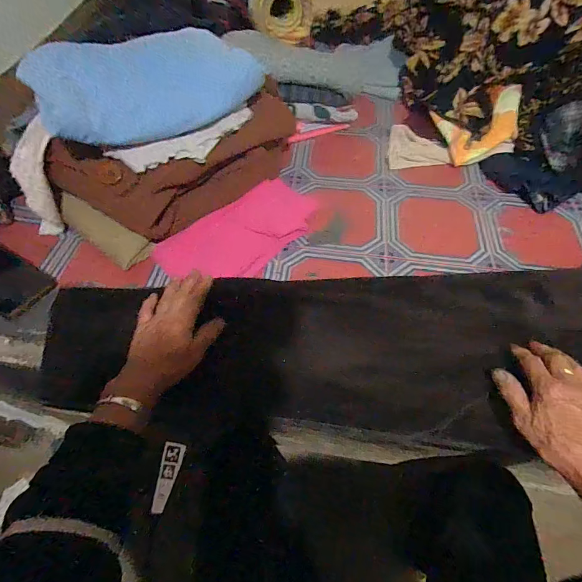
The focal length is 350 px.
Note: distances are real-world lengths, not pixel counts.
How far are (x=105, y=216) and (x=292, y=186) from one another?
0.309 meters

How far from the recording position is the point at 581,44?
23.14 inches

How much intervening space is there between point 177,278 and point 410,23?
2.858 ft

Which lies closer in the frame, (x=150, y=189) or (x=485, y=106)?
(x=150, y=189)

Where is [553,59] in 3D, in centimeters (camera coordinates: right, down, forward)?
(46.6, -41.1, 62.1)

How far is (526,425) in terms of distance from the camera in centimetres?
35.4

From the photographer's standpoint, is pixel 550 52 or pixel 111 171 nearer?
pixel 111 171

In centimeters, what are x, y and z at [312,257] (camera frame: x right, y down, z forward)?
(3.4, -5.3, 54.6)

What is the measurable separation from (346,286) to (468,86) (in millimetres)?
529

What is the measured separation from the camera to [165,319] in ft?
1.448

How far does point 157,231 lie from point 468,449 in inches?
21.15

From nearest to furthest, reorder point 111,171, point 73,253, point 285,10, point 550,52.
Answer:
point 111,171 < point 73,253 < point 550,52 < point 285,10

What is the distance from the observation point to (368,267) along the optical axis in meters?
0.536

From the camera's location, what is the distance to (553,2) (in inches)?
23.94

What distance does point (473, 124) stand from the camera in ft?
2.150

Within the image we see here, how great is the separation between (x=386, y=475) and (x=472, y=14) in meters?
0.986

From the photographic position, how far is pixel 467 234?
57.8cm

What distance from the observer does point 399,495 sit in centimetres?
50.2

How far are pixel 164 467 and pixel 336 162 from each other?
1.942 ft

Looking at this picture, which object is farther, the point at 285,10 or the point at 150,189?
the point at 285,10

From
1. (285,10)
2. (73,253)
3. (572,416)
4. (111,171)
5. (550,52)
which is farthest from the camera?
(285,10)

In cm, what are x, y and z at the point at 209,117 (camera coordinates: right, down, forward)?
(-11.5, -24.7, 49.8)

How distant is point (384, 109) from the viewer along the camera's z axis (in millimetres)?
781
